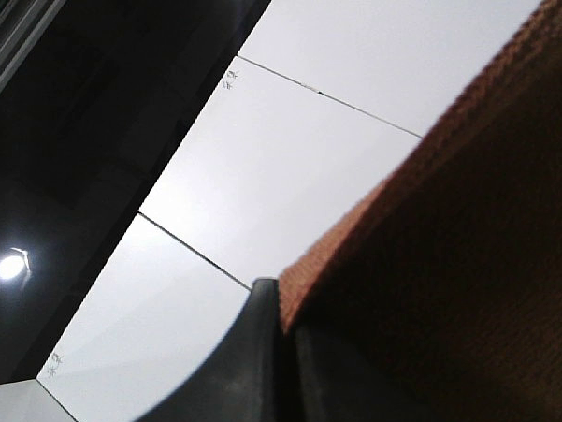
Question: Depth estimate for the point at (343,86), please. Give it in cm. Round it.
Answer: around 84 cm

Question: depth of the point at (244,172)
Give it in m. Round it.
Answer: around 0.86 m

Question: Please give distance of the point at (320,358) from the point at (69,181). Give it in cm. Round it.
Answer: around 289 cm

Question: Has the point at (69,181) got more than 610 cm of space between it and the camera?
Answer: no

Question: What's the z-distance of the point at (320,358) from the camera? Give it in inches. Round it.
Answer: around 3 in

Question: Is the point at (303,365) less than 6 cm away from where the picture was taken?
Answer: no

